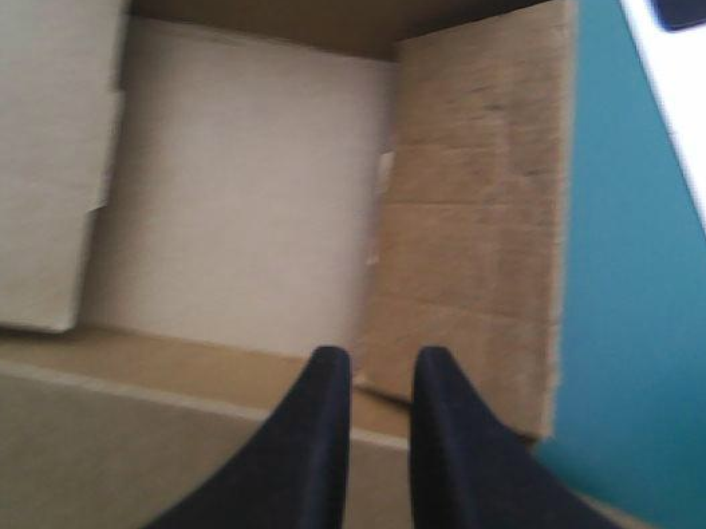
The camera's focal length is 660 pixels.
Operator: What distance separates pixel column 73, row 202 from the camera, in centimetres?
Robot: 32.2 centimetres
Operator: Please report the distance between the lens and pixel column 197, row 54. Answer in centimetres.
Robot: 36.9 centimetres
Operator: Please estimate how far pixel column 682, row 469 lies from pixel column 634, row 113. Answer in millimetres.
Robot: 194 millimetres
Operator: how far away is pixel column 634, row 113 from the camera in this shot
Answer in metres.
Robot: 0.368 metres
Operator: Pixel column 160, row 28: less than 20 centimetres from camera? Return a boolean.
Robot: false
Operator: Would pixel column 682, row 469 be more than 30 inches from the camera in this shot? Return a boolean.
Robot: false
